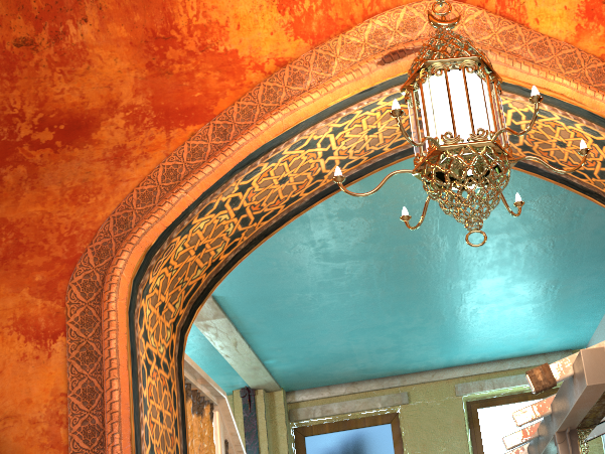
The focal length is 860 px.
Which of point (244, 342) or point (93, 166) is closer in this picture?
point (93, 166)

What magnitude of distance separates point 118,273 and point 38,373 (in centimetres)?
67

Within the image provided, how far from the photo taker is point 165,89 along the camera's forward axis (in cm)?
574

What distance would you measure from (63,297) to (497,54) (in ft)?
9.41

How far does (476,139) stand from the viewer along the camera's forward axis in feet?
13.4

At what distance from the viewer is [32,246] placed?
17.8 feet

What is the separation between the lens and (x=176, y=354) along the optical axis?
240 inches

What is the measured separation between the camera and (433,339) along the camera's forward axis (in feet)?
36.8

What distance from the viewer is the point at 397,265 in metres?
8.77

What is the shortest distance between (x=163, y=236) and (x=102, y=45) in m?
1.20

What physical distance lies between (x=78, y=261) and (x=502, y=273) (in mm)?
5105

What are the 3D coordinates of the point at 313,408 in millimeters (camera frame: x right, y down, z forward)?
(140, 2600, 12632)

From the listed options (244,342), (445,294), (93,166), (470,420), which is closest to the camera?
(93,166)

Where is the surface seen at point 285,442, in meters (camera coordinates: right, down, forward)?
(-0.24, 2.99, 12.22)

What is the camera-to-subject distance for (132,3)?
5728 millimetres

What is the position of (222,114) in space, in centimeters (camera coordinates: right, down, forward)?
(-46, -66, 562)

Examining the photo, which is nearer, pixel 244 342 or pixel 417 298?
pixel 417 298

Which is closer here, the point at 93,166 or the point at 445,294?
the point at 93,166

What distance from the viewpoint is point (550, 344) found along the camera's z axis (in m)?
12.0

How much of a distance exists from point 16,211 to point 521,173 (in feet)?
12.2

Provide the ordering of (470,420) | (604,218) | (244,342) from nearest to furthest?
(604,218) < (244,342) < (470,420)

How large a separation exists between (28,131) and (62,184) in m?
0.40

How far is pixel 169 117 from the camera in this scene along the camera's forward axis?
18.6 feet
